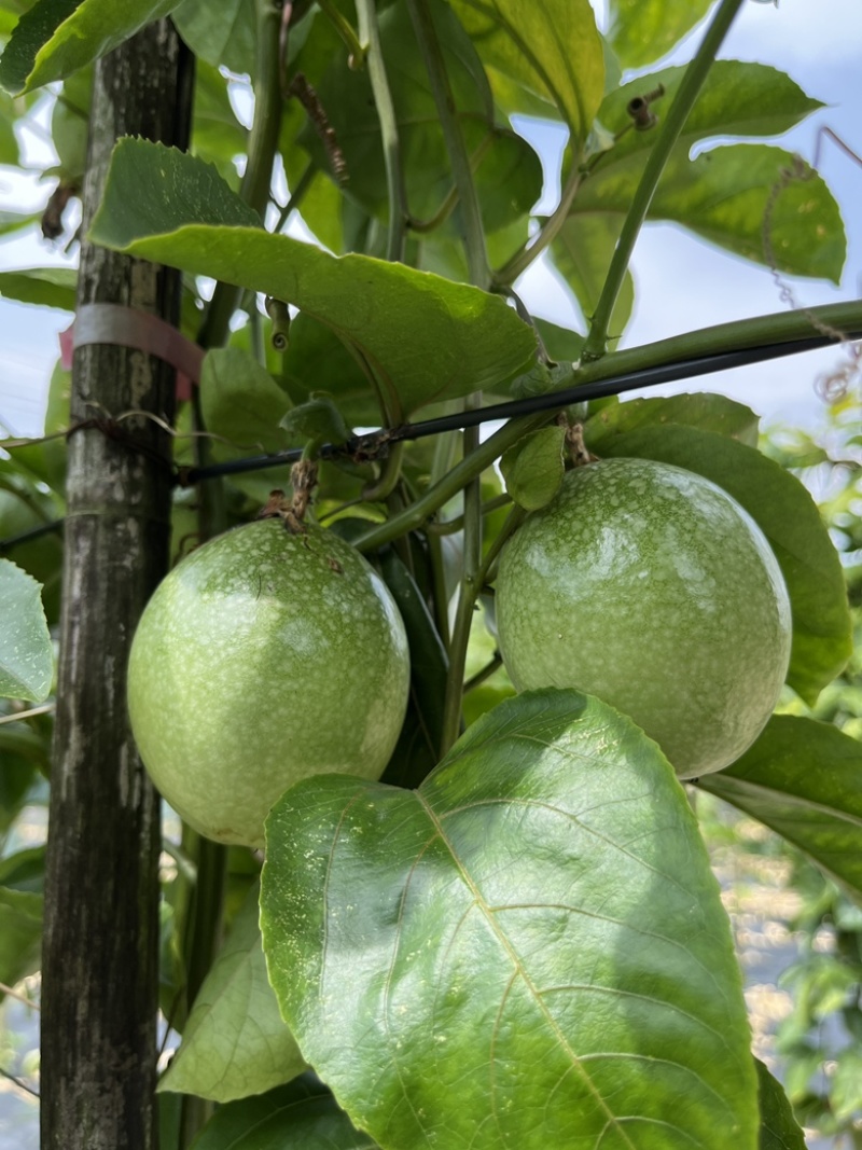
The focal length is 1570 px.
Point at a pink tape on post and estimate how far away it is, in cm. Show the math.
Position in the image: (136, 337)
Opposite edges: (74, 320), (202, 361)
Apparent span = √((202 - 74)² + (361 - 320)²) = 134 px
Physical span ≈ 3.5 cm
Depth = focal length · physical span / apparent span = 1570 · 3.5 / 134 = 41.0 cm
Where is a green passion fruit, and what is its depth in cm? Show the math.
Position in the image: (651, 606)
Opposite edges: (545, 508), (768, 717)
Apparent span = √((768 - 545)² + (717 - 508)²) = 306 px
Physical span ≈ 6.7 cm
Depth = focal length · physical span / apparent span = 1570 · 6.7 / 306 = 34.4 cm
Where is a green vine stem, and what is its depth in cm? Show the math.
Position in the image: (464, 593)
Opposite edges: (444, 751), (478, 399)
Apparent span = √((478 - 444)² + (751 - 399)²) = 354 px
Physical span ≈ 8.8 cm
Depth = focal length · physical span / apparent span = 1570 · 8.8 / 354 = 39.0 cm
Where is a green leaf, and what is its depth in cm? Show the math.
Position in the image: (320, 285)
Opposite edges: (109, 184), (513, 374)
Apparent span = √((513 - 109)² + (374 - 184)²) = 446 px
Physical span ≈ 9.2 cm
Depth = focal length · physical span / apparent span = 1570 · 9.2 / 446 = 32.4 cm
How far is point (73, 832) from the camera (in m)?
0.389
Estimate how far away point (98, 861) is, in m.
0.388
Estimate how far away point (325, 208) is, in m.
0.543
